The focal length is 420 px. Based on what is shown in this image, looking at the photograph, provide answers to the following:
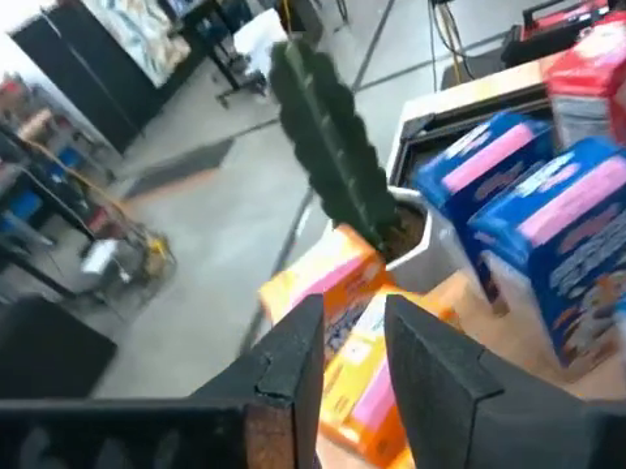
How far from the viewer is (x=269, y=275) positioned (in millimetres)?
2156

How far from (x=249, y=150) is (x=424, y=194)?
10.545ft

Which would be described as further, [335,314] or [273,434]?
[335,314]

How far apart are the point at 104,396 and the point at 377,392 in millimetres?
2436

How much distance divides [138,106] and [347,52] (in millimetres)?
2626

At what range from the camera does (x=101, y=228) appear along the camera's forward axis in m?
3.47

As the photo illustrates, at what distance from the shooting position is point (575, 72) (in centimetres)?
24.9

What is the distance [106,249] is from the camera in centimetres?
317.4

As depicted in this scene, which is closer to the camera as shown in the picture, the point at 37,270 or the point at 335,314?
the point at 335,314

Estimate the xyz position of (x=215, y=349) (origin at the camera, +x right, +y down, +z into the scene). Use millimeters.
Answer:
(-458, 544, 1988)

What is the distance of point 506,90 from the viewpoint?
712 mm

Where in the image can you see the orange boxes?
(346, 327)

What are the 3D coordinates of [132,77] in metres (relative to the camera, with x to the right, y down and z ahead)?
(-2.058, -1.789, 4.818)

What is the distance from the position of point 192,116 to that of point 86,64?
45.86 inches

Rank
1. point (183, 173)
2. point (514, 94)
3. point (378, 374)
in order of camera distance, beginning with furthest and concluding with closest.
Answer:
point (183, 173)
point (514, 94)
point (378, 374)

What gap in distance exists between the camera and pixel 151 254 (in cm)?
296.6

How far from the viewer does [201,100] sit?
16.190 feet

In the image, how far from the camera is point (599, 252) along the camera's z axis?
200 millimetres
